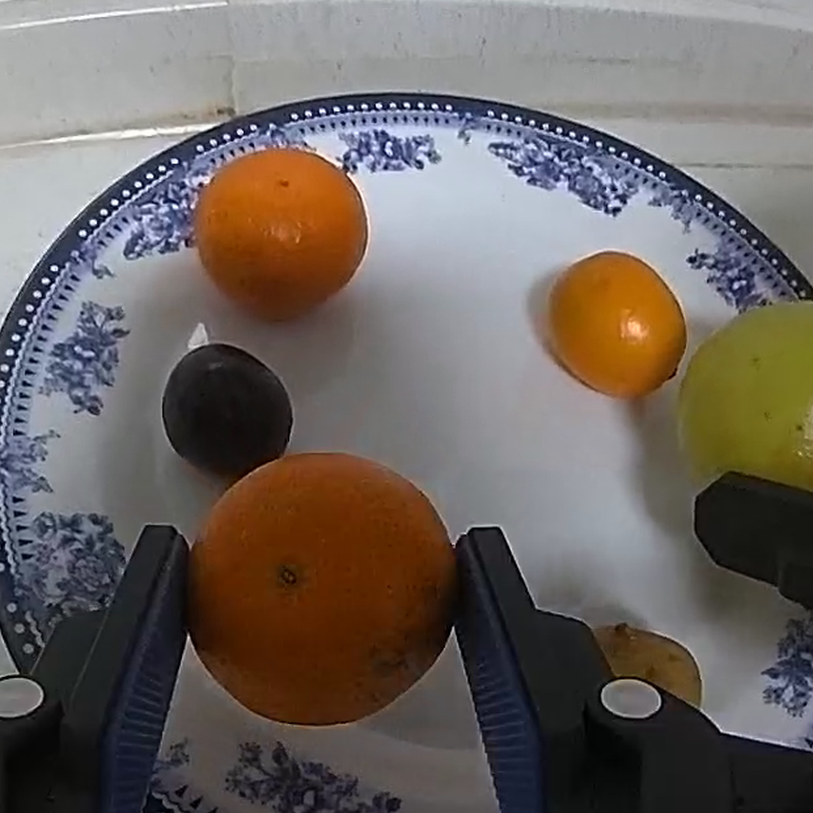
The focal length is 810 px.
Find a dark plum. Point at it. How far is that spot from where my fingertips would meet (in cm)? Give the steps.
Where the fingertips would meet: at (318, 551), depth ~ 13.1 cm
Dark plum: at (225, 410), depth ~ 15.8 cm
Ahead = object depth - fingertip depth = 15.8 - 13.1 = 2.7 cm
Right of the fingertips ~ -1.8 cm
Down from the fingertips ~ -2.1 cm
Straight-line distance = sqrt(ahead**2 + right**2 + down**2) = sqrt(2.7**2 + (-1.8)**2 + (-2.1)**2) = 3.9 cm
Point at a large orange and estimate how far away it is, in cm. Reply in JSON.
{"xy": [320, 588], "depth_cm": 10.2}
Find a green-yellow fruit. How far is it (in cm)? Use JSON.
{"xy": [784, 394], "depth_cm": 13.8}
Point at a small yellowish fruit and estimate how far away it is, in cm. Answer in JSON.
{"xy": [651, 657], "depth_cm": 12.8}
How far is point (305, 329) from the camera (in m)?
0.195
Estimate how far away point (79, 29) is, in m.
0.215
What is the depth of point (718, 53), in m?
0.254
